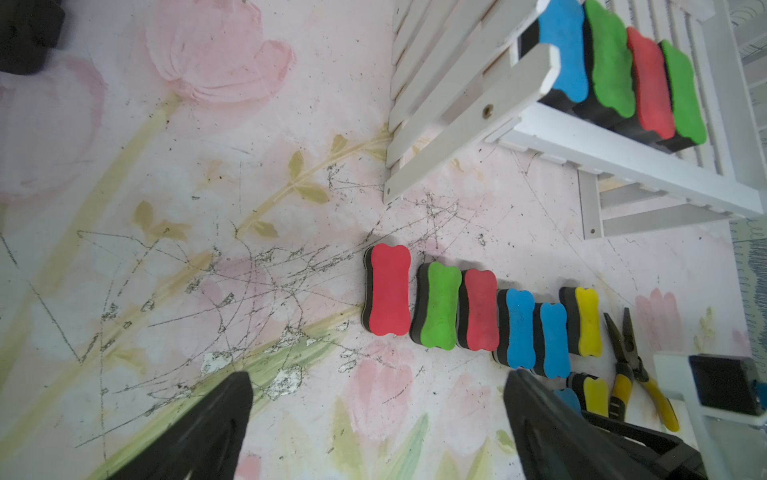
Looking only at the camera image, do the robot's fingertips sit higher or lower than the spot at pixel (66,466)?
In the camera image, the robot's fingertips appear higher than the spot at pixel (66,466).
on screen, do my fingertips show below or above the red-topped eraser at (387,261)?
In the image, the fingertips are below the red-topped eraser at (387,261).
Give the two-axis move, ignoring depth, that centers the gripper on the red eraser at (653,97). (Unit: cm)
17.3 centimetres right and 8.3 centimetres up should do it.
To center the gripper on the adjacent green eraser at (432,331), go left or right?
Right, no doubt.
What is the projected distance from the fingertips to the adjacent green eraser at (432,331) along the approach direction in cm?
11.2 centimetres from the fingertips.
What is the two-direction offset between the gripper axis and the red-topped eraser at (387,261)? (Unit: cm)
The sideways and vertical offset from the gripper's axis to the red-topped eraser at (387,261) is 0.8 centimetres right and 3.6 centimetres down.
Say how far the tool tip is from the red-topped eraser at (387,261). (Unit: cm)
I estimate 13.9 centimetres.
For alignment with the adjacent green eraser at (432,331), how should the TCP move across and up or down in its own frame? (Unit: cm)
To center the adjacent green eraser at (432,331) on the tool axis, the gripper moves 4.7 centimetres right and 8.9 centimetres down.
